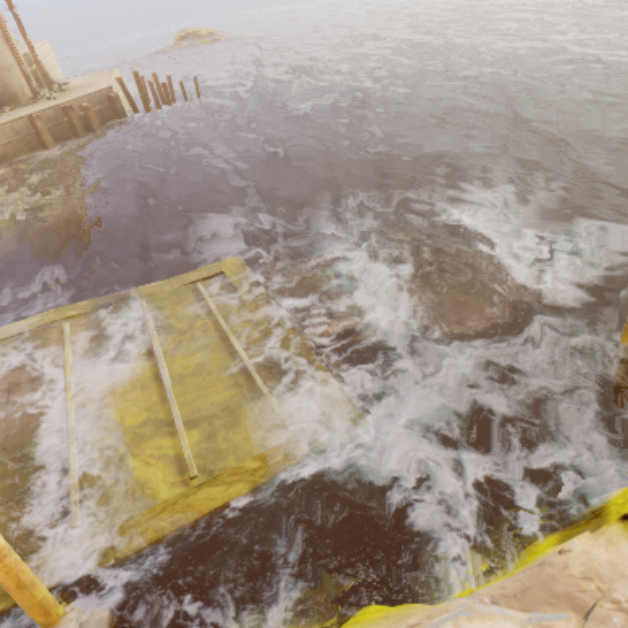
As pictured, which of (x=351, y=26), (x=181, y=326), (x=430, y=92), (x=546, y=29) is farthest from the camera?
(x=351, y=26)

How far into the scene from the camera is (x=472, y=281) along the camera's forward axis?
36.3 ft

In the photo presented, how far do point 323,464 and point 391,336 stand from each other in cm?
308

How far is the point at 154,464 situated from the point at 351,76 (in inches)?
1189

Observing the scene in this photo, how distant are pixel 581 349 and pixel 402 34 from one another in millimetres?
41041

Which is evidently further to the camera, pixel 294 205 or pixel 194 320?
pixel 294 205

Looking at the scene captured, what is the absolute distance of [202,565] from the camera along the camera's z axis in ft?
24.5

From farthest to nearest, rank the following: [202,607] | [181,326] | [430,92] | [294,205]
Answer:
[430,92] → [294,205] → [181,326] → [202,607]

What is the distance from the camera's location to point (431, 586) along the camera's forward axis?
6034 millimetres

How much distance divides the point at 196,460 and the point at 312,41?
47.4 meters

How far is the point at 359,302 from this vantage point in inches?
433

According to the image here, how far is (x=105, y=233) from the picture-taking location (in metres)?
18.0

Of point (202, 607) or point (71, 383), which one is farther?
point (71, 383)

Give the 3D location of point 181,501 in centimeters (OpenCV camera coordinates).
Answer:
(-180, 261, 739)

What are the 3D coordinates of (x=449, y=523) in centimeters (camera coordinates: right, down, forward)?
(195, 299, 709)

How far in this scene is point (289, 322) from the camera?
10.7m

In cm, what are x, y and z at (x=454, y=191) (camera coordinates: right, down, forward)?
(452, -390, 1615)

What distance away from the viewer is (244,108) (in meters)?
30.0

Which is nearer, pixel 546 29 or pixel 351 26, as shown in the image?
pixel 546 29

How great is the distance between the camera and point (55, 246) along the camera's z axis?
17477mm

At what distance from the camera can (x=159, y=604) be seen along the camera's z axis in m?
7.16

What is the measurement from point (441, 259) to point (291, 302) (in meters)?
3.93

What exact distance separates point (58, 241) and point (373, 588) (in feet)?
50.1
